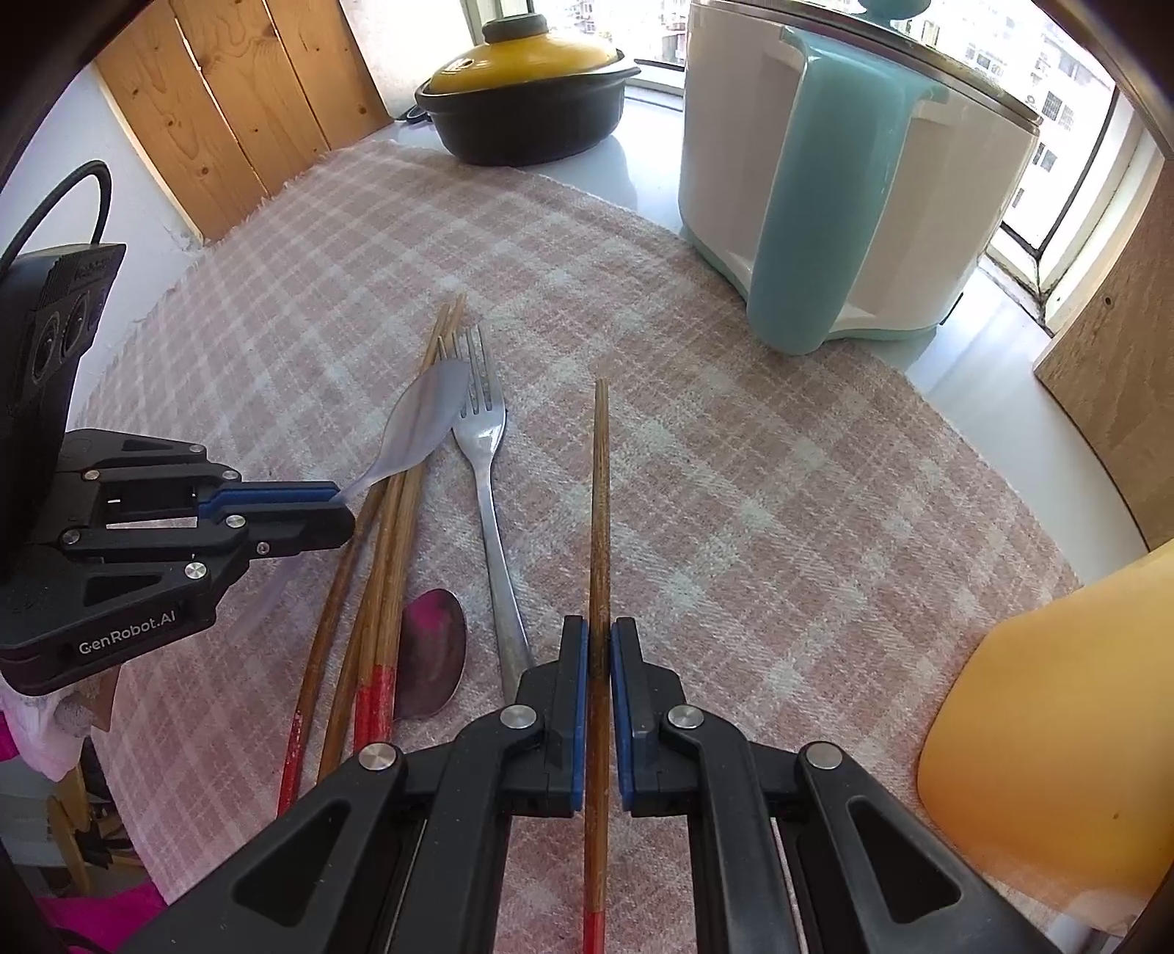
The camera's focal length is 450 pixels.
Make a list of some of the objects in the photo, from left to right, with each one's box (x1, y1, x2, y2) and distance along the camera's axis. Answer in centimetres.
1. checkered tablecloth: [83, 142, 1076, 954], 15.2 cm
2. metal spoon: [394, 589, 467, 720], 14.1 cm
3. silver metal fork: [440, 325, 533, 704], 17.8 cm

